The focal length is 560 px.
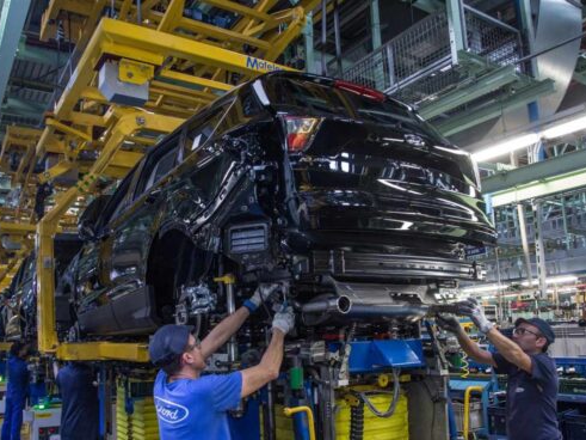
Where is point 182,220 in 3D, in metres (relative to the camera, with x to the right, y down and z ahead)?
(-0.60, 0.00, 3.01)

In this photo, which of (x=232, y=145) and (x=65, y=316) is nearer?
(x=232, y=145)

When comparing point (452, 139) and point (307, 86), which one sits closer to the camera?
point (307, 86)

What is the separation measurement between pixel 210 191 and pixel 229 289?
1.66ft

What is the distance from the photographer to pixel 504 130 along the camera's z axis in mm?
6084

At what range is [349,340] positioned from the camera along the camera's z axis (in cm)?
272

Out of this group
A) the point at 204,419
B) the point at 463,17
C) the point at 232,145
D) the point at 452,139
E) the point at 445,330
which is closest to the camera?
the point at 204,419

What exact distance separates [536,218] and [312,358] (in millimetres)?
7003

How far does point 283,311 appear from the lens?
2.58 metres

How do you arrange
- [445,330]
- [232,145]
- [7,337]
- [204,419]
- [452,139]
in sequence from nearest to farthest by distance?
[204,419] → [232,145] → [445,330] → [452,139] → [7,337]

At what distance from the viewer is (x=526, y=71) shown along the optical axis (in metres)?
5.41

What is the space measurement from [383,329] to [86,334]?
9.93 ft

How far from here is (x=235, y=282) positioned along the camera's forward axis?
2.90 metres

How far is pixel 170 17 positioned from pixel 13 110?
6822 millimetres

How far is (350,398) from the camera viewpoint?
281cm

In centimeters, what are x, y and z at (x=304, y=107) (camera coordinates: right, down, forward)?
(6, -55, 274)

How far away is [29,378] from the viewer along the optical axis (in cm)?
678

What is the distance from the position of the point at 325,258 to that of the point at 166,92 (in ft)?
8.00

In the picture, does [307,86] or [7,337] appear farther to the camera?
[7,337]

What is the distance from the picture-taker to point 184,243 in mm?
3444

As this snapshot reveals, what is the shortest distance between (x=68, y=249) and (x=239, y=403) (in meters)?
4.17

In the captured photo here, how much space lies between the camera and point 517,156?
10229 millimetres

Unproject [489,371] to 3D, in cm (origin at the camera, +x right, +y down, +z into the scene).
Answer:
(292, 224, 855)
